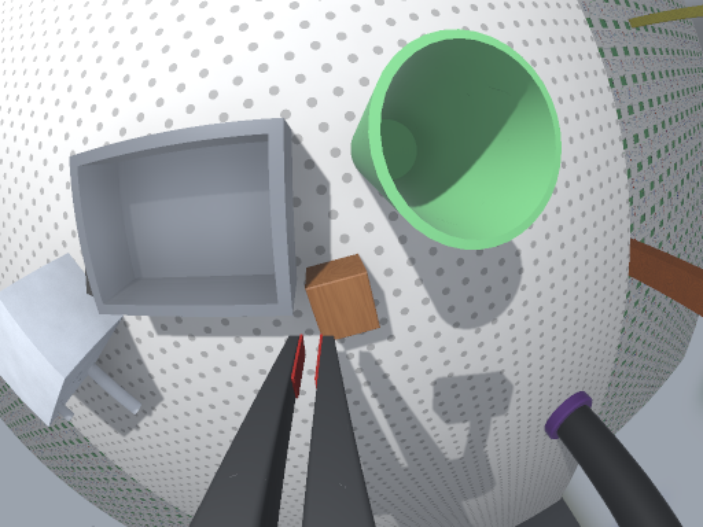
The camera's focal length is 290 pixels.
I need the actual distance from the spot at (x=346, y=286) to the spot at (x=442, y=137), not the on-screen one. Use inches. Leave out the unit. 4
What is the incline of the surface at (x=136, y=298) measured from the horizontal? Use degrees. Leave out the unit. 89
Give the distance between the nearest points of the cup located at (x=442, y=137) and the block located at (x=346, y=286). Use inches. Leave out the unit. 2
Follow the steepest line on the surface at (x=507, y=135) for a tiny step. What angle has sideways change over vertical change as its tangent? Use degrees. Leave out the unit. 5
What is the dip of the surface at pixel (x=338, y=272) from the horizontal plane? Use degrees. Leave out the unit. 89
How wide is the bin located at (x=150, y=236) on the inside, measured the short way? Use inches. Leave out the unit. 3
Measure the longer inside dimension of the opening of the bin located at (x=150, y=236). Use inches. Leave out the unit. 5
